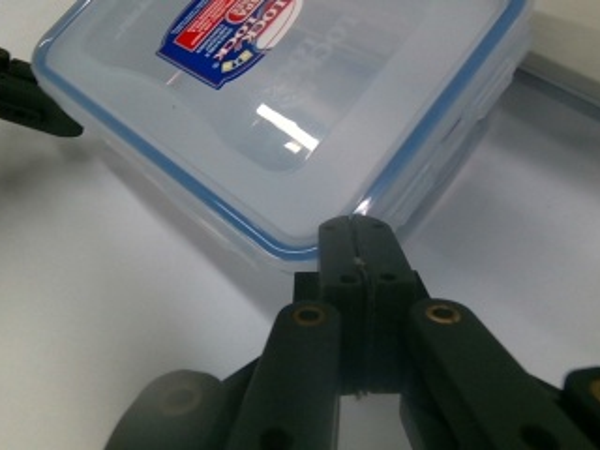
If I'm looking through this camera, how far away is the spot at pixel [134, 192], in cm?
Approximately 23.8 centimeters.
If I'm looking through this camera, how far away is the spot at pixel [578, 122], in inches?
Estimated at 6.6 inches.
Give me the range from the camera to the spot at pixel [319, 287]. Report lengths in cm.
Approximately 8.2 centimeters.
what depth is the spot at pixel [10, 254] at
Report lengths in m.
Maybe 0.254 meters.
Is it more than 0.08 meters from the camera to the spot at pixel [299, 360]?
no
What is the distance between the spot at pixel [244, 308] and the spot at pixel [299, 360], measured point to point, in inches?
Around 5.1 inches, point to point.
